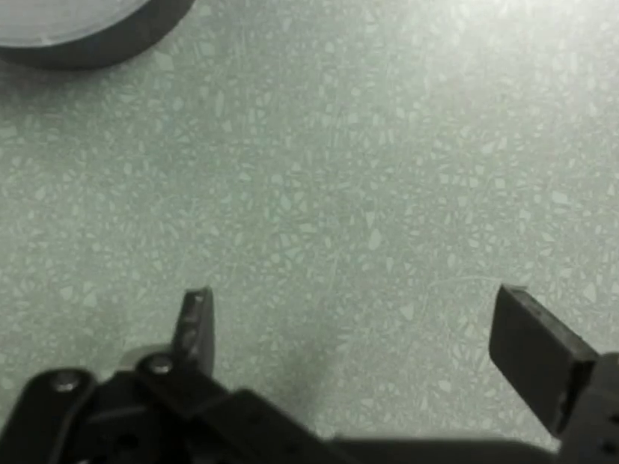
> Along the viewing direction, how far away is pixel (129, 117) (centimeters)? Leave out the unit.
20
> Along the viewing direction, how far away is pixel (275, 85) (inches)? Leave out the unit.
8
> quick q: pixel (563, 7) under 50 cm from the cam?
yes
